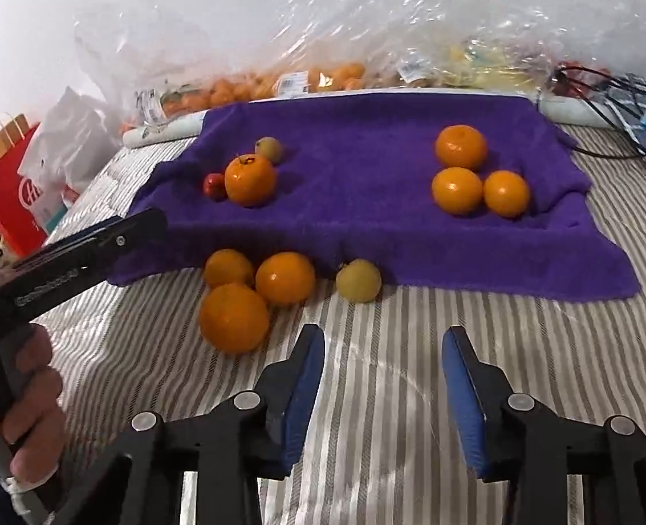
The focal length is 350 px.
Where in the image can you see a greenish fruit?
(269, 149)

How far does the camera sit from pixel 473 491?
121 millimetres

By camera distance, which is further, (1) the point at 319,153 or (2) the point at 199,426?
(1) the point at 319,153

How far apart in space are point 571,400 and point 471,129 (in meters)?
0.21

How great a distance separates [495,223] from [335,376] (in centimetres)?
14.4

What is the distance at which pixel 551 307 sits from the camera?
171 millimetres

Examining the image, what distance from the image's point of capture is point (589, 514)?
0.04m

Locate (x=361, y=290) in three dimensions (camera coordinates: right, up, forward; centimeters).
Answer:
(2.2, -1.6, 19.7)

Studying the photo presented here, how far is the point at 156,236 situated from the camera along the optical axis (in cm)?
19.3

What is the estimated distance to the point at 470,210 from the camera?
8.68 inches

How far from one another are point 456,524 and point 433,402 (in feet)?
0.21

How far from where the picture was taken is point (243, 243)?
0.22 m

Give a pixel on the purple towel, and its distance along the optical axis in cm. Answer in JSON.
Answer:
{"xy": [363, 175], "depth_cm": 28.6}

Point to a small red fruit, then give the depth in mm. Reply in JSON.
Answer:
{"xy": [213, 186], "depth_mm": 293}

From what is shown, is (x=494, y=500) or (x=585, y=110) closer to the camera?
(x=494, y=500)

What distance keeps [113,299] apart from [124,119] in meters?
0.35

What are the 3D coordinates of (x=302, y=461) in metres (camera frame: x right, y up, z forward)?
(-0.013, -0.095, 0.150)

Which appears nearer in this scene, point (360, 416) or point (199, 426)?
point (199, 426)

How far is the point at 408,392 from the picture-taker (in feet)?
0.53

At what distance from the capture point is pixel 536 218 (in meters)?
0.21
